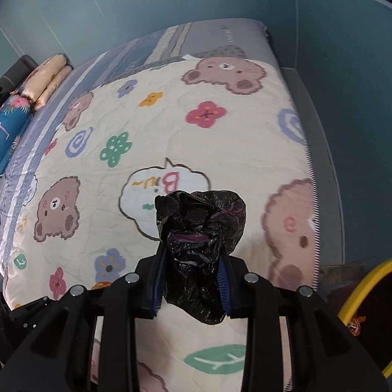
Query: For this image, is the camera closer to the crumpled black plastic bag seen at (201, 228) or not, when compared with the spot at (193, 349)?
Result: Yes
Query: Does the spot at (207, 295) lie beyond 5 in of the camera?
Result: No
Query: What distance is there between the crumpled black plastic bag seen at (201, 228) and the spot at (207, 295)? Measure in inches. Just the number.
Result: 1.5
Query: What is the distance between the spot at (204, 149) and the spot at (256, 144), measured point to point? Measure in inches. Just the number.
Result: 3.8
